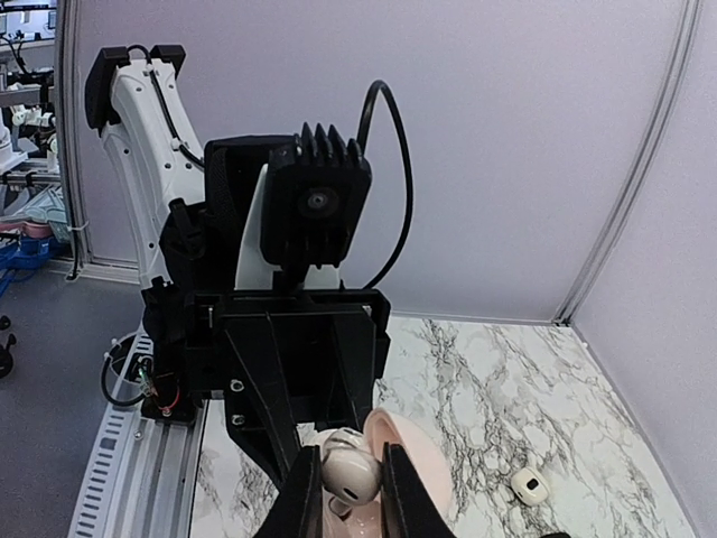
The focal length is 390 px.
[request] Guess how far the surface at (240, 336) is from the lens.
[reply] 5.8in
[request] Tell me whether the surface at (104, 471) is closer to the camera than the surface at (492, 252).
[reply] yes
[request] If you measured straight from the surface at (424, 331) to the surface at (89, 445) with a ruler, what would you get?
[reply] 21.0in
[request] Please give distance of the surface at (618, 475) from the surface at (404, 371).
[reply] 15.4in
[request] From this vantage point, how far off is the surface at (618, 475)?
[reply] 17.0in
[request] Depth estimate for the surface at (424, 331), please.
[reply] 25.4in
